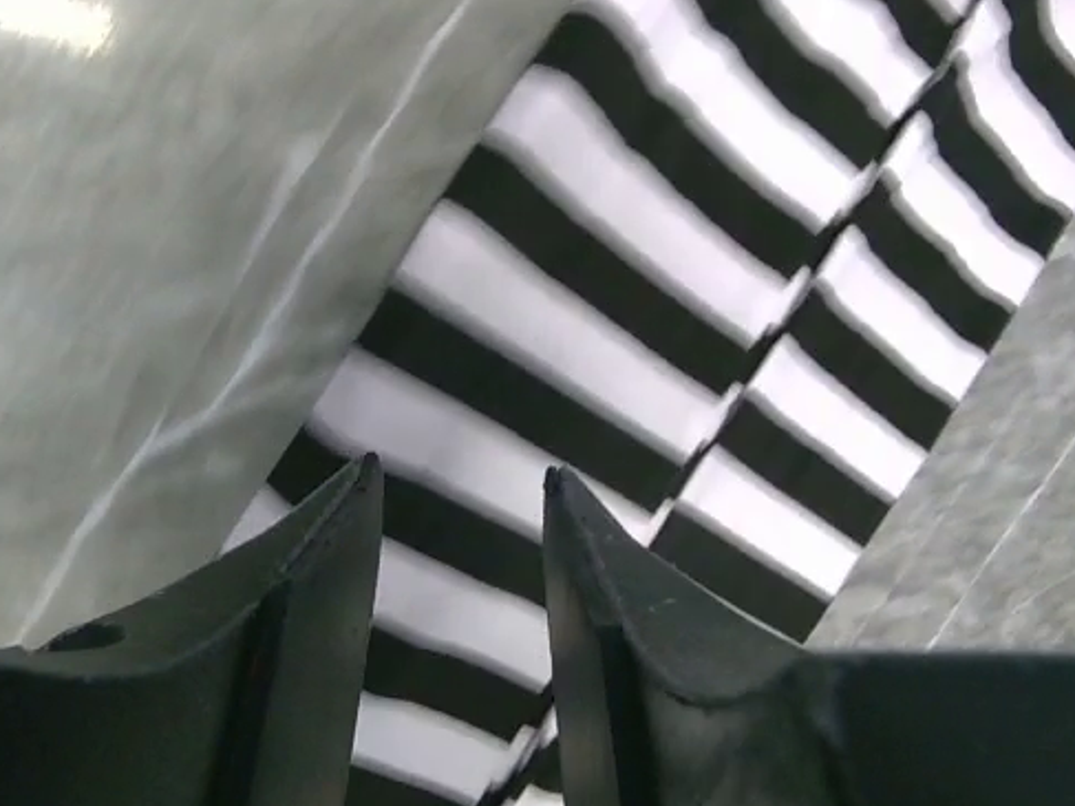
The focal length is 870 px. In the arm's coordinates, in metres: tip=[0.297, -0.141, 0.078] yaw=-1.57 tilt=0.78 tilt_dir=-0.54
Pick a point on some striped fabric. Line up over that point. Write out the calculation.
Striped fabric: at (727, 259)
Going straight down, the gripper lands at: (345, 395)
Error right in the image ≈ 0.111 m
Error up in the image ≈ 0.029 m
Image right, in the arm's axes = (cos(yaw), sin(yaw)) = (cos(-1.57), sin(-1.57)) = (0.001, -1.000)
Image up, in the arm's axes = (-sin(yaw), cos(yaw)) = (1.000, 0.001)
Move = error right × image right + error up × image up = 0.111 × (0.001, -1.000) + 0.029 × (1.000, 0.001) = (0.029, -0.111) m
New position = tip + move = (0.297, -0.141) + (0.029, -0.111) = (0.326, -0.252) m
Length of the move = √(0.029² + (-0.111)²) = 0.115 m
Lined up before the move (within 0.02 m)? 0.115 ≥ 0.02, so no
